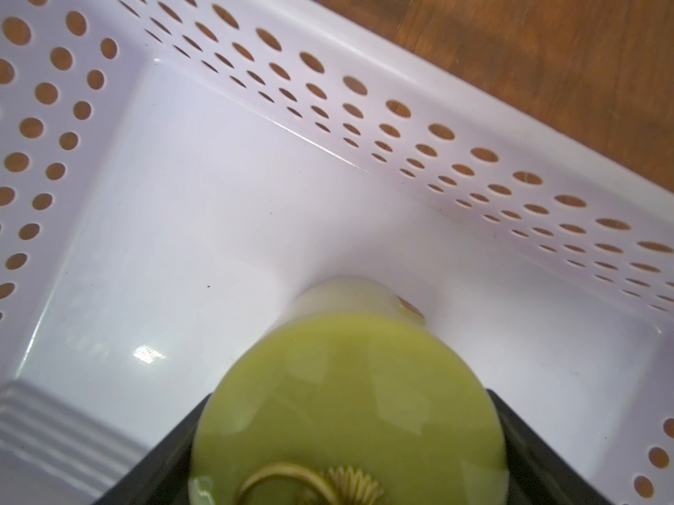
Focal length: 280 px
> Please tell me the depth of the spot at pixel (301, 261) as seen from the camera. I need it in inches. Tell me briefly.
The spot at pixel (301, 261) is at a depth of 6.0 in.
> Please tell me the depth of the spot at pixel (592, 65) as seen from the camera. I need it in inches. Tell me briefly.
The spot at pixel (592, 65) is at a depth of 5.6 in.
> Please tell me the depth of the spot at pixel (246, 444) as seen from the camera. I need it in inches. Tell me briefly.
The spot at pixel (246, 444) is at a depth of 2.4 in.
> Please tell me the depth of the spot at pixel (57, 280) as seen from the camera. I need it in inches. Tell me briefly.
The spot at pixel (57, 280) is at a depth of 6.3 in.
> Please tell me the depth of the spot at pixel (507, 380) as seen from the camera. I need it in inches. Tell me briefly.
The spot at pixel (507, 380) is at a depth of 5.9 in.
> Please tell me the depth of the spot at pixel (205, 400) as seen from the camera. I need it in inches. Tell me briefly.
The spot at pixel (205, 400) is at a depth of 3.5 in.
